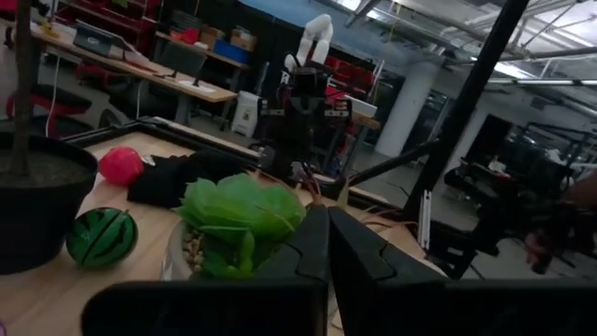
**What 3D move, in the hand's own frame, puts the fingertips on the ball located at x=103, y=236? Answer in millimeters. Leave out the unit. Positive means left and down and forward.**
202, 103, 154

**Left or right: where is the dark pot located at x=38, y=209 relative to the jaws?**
left

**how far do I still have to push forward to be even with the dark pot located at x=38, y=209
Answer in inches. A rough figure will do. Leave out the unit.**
5

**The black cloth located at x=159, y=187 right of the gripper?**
No

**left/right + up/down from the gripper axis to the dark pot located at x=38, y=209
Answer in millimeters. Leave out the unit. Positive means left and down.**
231, 61

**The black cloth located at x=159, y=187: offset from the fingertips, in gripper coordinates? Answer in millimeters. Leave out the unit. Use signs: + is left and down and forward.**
230, 126, 331

